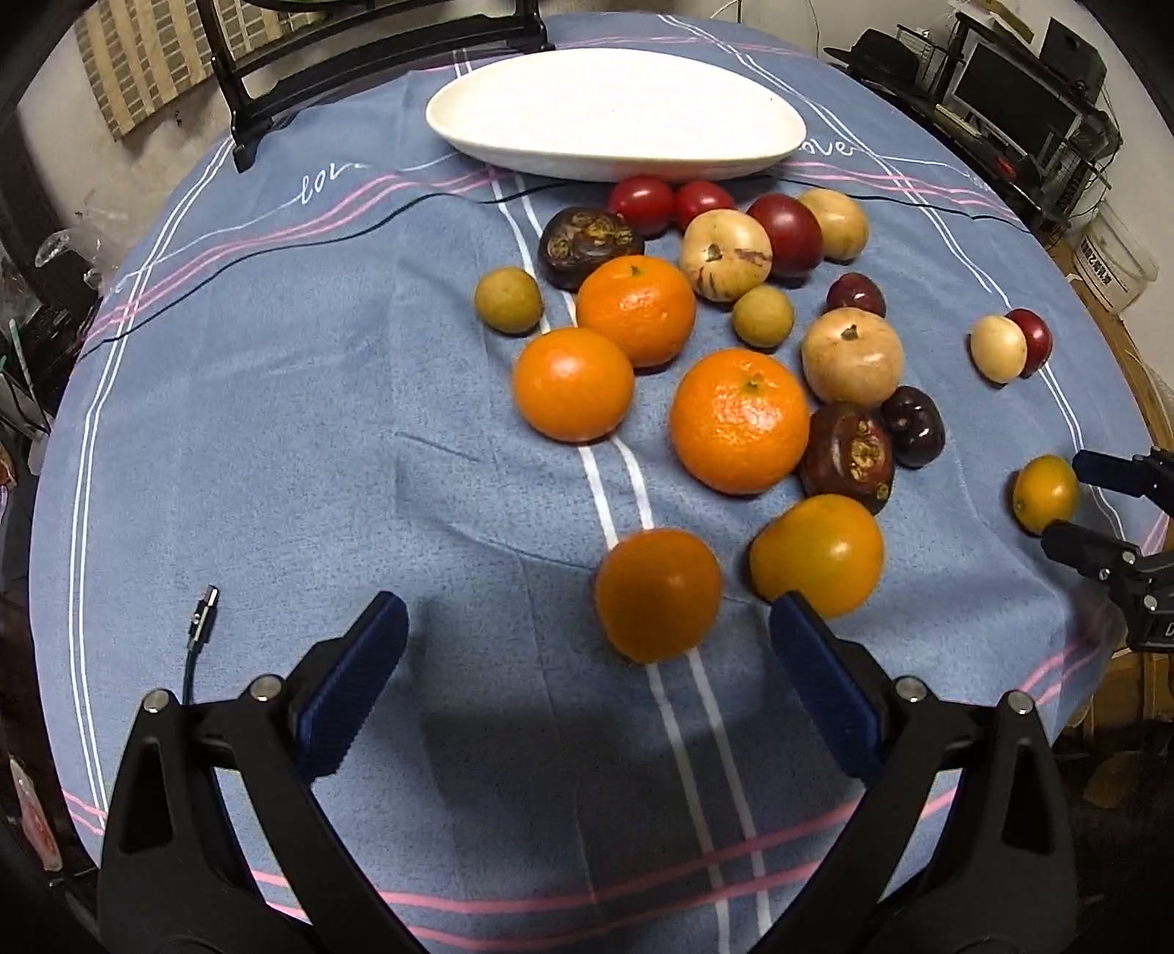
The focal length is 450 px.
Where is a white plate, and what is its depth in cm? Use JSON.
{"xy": [564, 114], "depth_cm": 25.2}
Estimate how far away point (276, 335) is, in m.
0.176
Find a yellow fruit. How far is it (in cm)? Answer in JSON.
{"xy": [507, 299], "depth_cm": 16.1}
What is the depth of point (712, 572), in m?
0.112
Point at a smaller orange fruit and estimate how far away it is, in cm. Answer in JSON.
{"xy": [658, 584], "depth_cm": 10.8}
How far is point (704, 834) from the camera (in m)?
0.096
